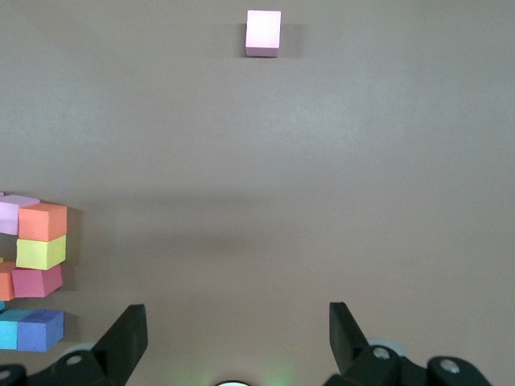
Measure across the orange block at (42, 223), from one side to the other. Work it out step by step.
Real size ≈ 7.7 cm
Edge pixels: (42, 203), (42, 240)
Size in pixels = 240 − 203 = 37 px
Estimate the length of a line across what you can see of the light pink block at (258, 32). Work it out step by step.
Real size ≈ 5.9 cm
Edge pixels: (246, 32), (280, 34)
Size in pixels = √((280 − 246)² + (34 − 32)²) = 34 px
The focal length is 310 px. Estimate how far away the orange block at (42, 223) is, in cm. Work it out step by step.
Depth = focal length × real size / size in pixels = 310 × 7.7 / 37 = 64.5 cm
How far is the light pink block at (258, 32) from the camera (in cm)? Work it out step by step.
Depth = focal length × real size / size in pixels = 310 × 5.9 / 34 = 53.8 cm
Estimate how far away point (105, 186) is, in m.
0.656
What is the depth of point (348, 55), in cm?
60.3
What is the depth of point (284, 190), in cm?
64.6
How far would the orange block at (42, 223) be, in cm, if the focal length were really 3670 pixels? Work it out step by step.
Depth = focal length × real size / size in pixels = 3670 × 7.7 / 37 = 763.8 cm
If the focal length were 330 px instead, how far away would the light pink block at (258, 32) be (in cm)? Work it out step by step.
Depth = focal length × real size / size in pixels = 330 × 5.9 / 34 = 57.3 cm
